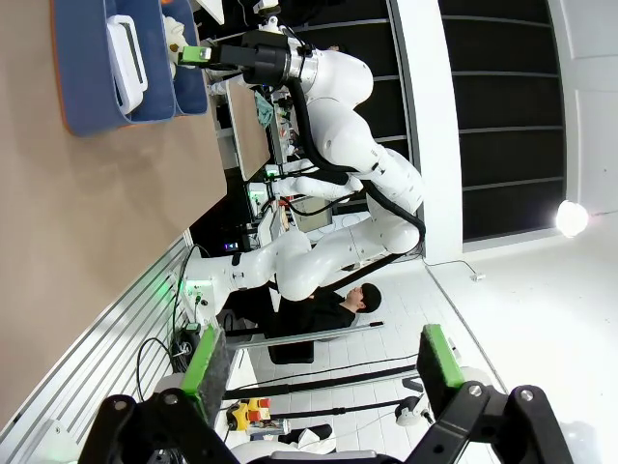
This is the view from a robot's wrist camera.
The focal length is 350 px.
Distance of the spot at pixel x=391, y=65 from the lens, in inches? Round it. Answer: 146 inches.
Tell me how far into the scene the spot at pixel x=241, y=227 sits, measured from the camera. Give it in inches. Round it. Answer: 89 inches.
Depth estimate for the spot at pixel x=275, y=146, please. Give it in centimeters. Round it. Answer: 304 centimeters.
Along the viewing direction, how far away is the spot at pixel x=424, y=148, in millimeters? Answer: 3873 millimeters.
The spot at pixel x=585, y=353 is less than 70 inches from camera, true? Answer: No.
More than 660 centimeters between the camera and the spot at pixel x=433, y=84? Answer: No.
